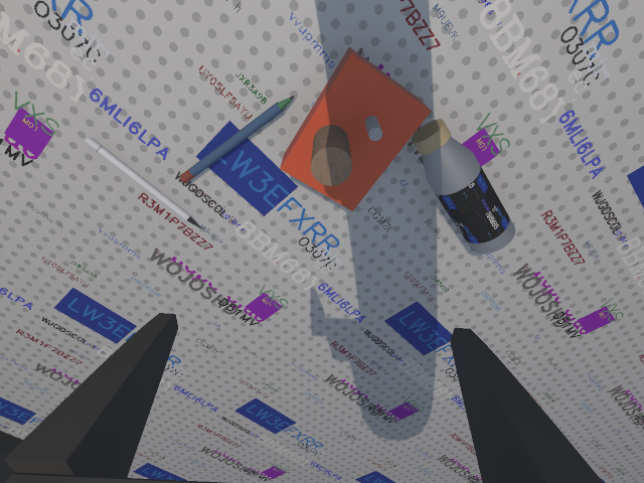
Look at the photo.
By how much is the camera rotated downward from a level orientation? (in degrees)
about 57°
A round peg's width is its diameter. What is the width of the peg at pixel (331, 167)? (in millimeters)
about 30 millimeters
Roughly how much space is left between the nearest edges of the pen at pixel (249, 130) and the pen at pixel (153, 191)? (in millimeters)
about 29 millimeters
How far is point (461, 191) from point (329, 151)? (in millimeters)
about 133 millimeters
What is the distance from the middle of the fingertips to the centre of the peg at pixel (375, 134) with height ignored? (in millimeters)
about 41 millimeters
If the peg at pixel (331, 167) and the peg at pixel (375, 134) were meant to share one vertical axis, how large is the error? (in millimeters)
about 37 millimeters
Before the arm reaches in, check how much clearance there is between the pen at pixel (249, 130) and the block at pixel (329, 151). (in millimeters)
about 18 millimeters
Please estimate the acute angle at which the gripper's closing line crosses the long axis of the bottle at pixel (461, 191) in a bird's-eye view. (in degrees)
about 50°
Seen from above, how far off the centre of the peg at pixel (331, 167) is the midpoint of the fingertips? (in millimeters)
about 9 millimeters
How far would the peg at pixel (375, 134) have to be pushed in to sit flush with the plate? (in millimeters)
about 31 millimeters
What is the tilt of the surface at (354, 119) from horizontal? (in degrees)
about 0°
